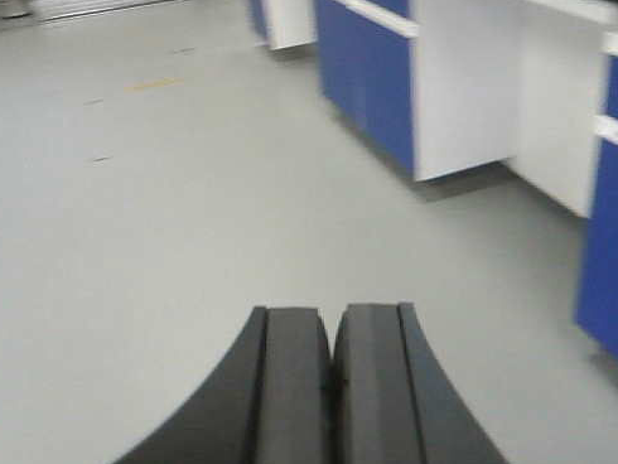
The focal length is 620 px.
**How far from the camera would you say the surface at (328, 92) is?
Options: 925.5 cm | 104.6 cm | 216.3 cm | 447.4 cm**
216.3 cm

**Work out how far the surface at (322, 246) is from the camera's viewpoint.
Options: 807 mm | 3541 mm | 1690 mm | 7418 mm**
1690 mm

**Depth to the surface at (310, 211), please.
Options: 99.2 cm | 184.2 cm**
184.2 cm

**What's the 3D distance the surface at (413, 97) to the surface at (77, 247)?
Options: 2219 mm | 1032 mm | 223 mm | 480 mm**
1032 mm

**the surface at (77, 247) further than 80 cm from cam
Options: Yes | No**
Yes

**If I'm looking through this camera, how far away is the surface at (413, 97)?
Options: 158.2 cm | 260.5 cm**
158.2 cm

